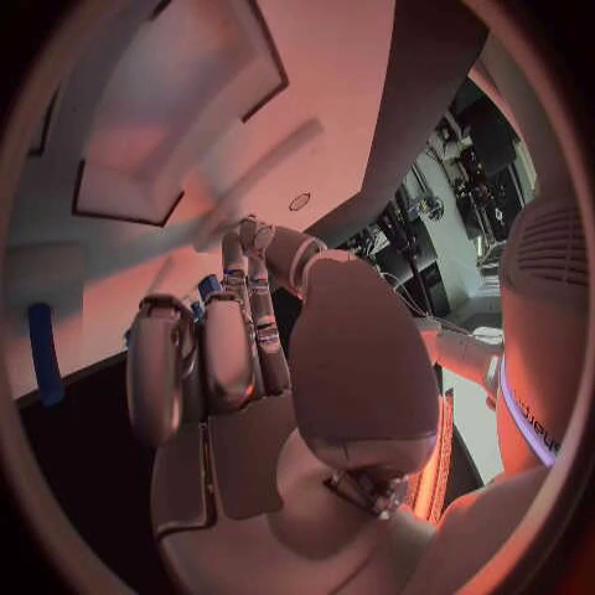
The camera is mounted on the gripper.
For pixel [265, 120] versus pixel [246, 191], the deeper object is pixel [246, 191].
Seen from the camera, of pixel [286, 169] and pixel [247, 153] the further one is pixel [286, 169].
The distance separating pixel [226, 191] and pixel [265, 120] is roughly 1.6 inches.
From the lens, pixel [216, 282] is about 6.7 inches away.
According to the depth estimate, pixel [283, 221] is 6.6 inches from the camera.
